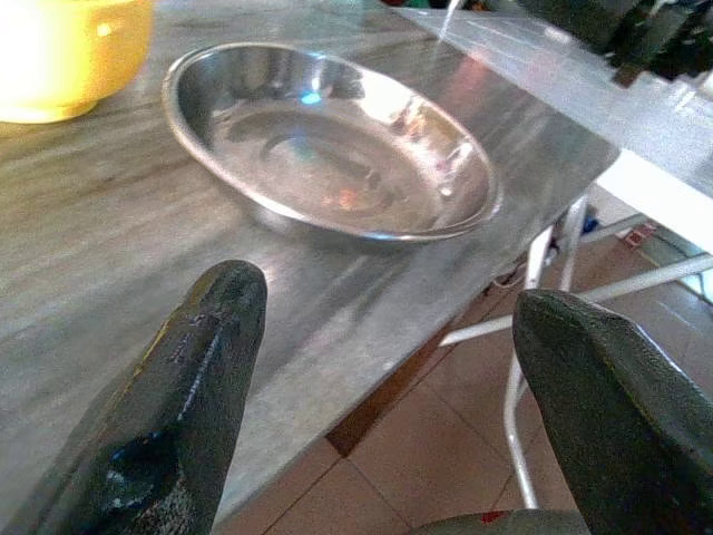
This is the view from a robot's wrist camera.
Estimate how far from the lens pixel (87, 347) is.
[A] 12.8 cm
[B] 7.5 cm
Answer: [A]
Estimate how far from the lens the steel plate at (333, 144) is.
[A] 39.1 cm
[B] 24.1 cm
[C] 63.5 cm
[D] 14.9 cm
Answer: [B]
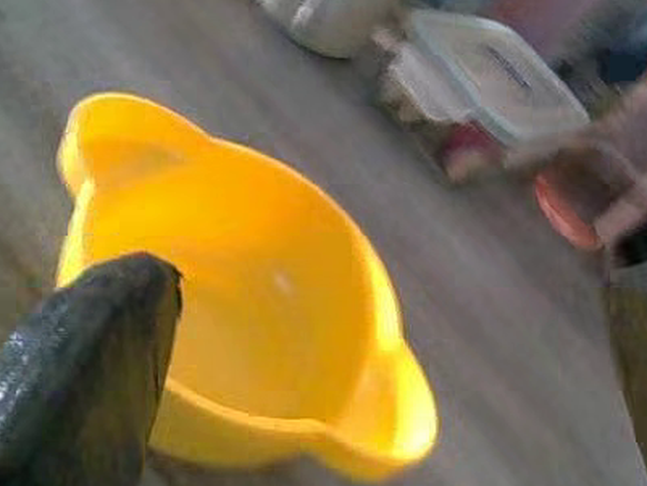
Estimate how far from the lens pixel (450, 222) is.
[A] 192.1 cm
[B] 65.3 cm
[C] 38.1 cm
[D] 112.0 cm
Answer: [C]
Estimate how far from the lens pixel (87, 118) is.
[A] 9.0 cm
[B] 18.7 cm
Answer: [B]
